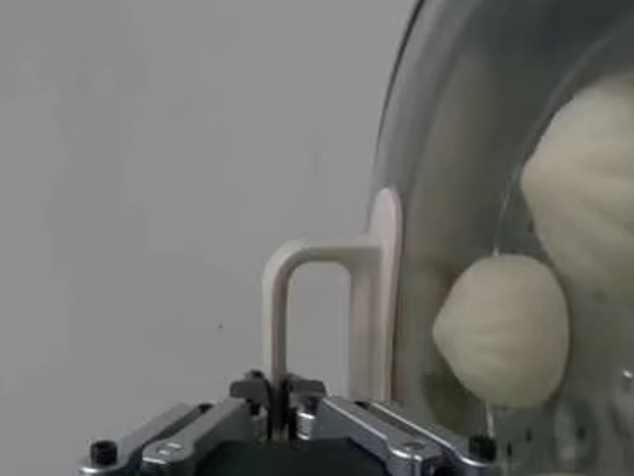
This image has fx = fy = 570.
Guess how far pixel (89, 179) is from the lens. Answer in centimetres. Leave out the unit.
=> 51.0
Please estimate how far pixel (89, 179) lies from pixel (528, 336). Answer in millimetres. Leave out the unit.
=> 401
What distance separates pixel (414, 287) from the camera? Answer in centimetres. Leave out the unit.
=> 32.6
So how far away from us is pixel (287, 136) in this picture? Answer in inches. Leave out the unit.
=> 20.7
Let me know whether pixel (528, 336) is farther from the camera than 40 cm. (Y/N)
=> N
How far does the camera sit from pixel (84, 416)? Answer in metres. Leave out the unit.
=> 0.538
